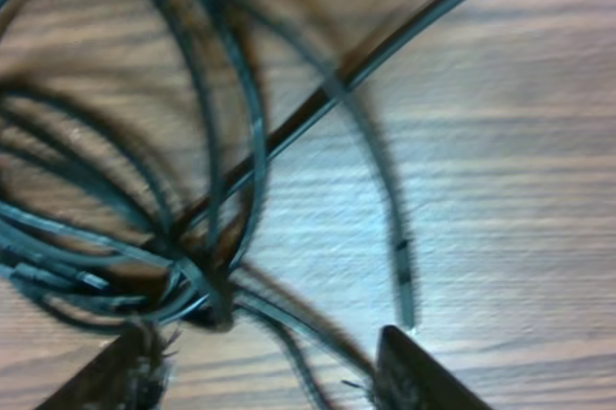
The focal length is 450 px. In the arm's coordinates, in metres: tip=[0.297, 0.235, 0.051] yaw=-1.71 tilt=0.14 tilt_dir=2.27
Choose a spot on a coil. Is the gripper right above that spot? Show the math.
Coil: pixel (75, 143)
Where the gripper would land: (293, 199)
Gap right in the picture ≈ -0.071 m
Gap up in the picture ≈ 0.016 m
Picture right, in the arm's axes = (cos(yaw), sin(yaw)) = (cos(-1.71), sin(-1.71)) = (-0.139, -0.990)
Picture up, in the arm's axes = (-sin(yaw), cos(yaw)) = (0.990, -0.139)
Move = gap right · picture right + gap up · picture up = -0.071 · (-0.139, -0.990) + 0.016 · (0.990, -0.139) = (0.026, 0.068) m
Goal = tip + move = (0.297, 0.235) + (0.026, 0.068) = (0.323, 0.303) m
Length of the move = √(0.026² + 0.068²) = 0.073 m
Lined up (within 0.02 m)? 0.073 ≥ 0.02, so no
